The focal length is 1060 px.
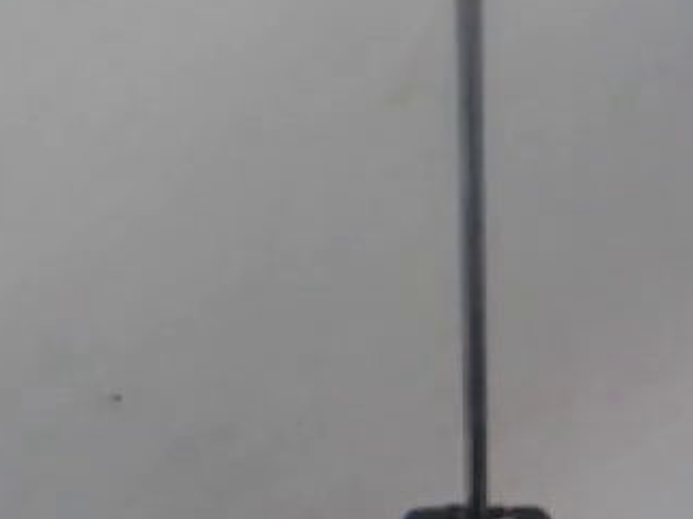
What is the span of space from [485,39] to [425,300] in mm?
52

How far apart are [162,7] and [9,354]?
79 millimetres

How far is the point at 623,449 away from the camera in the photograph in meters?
0.205

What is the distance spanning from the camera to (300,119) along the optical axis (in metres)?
0.216

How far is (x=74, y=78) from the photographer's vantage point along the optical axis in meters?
0.227

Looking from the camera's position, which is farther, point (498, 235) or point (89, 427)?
point (89, 427)

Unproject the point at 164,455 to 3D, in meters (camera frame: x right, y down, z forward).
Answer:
(-0.038, 0.041, 0.227)

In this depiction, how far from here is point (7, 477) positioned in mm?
235

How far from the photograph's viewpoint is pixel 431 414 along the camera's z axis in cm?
21.3

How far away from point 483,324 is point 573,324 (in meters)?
0.018

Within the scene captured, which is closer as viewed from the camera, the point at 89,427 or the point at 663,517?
the point at 663,517

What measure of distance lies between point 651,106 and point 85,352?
0.126 metres

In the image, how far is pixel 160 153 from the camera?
8.79 inches

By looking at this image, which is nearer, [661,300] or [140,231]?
[661,300]

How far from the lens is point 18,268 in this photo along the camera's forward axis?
0.232 meters

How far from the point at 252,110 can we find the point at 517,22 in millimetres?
56

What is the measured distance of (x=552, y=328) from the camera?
0.678 ft

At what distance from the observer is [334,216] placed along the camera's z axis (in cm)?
21.5

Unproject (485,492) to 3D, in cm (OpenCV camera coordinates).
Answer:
(2.8, 4.7, 21.1)

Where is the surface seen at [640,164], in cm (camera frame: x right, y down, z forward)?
(5.7, -1.8, 20.1)

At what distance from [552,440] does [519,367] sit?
0.016 m
